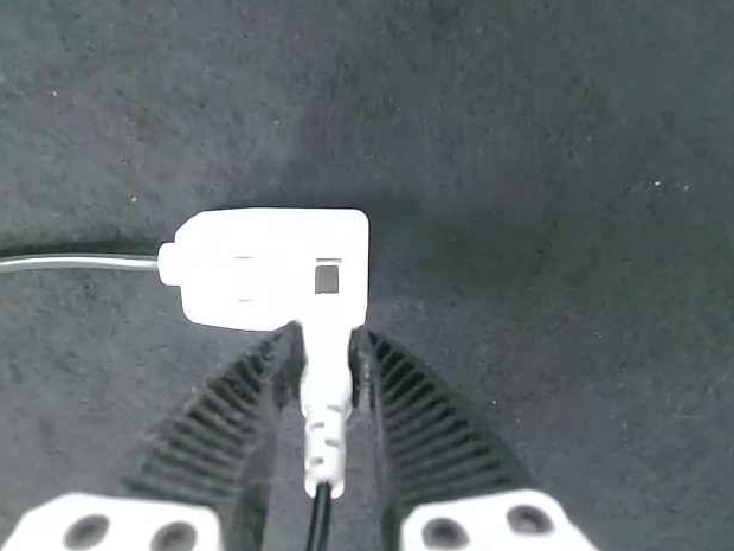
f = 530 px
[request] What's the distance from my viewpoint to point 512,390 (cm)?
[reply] Looks like 16.0 cm.
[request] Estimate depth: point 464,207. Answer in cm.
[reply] That's 14.3 cm.
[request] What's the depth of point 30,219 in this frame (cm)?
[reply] It's roughly 15.0 cm from the lens.
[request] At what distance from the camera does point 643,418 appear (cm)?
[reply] About 16.1 cm.
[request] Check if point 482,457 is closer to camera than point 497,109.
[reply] Yes
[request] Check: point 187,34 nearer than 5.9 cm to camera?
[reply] No
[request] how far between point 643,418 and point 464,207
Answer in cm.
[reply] Looks like 8.6 cm.
